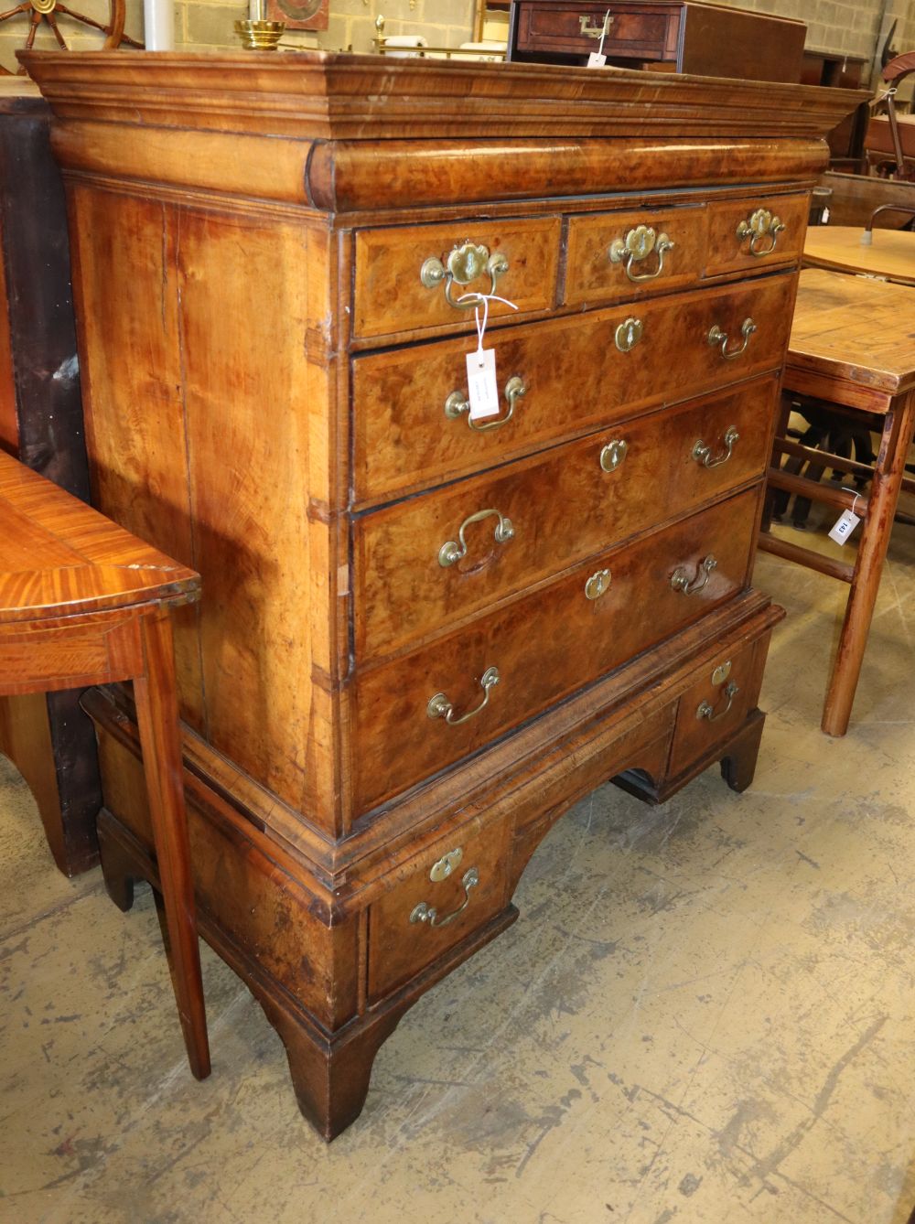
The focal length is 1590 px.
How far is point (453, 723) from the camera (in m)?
2.09
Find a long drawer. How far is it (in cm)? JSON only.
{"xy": [555, 381], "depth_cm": 202.3}
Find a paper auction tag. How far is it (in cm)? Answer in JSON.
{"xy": [481, 383], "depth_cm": 189.1}
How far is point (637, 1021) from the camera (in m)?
2.31
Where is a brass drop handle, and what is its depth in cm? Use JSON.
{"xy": [463, 272], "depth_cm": 180.8}
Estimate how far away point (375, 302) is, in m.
1.74
